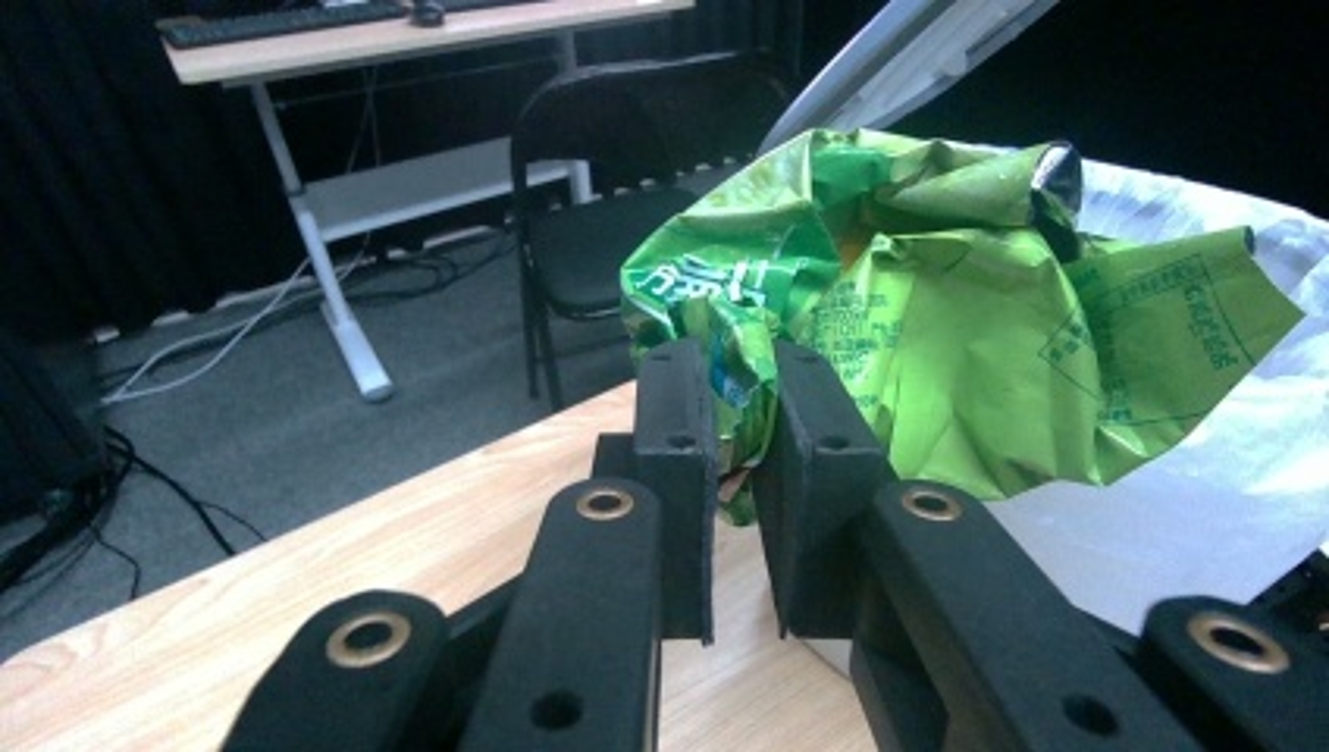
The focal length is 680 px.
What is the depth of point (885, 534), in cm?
7.1
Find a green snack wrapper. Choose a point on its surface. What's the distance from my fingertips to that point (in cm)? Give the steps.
Where the fingertips would meet: at (722, 421), depth ~ 11.4 cm
Green snack wrapper: at (1035, 346), depth ~ 12.5 cm
Ahead = object depth - fingertip depth = 12.5 - 11.4 = 1.1 cm
Right of the fingertips ~ 5.9 cm
Down from the fingertips ~ -1.3 cm
Total distance = sqrt(ahead**2 + right**2 + down**2) = sqrt(1.1**2 + 5.9**2 + (-1.3)**2) = 6.1 cm
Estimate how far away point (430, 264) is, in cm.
212.5
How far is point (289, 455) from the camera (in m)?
1.45
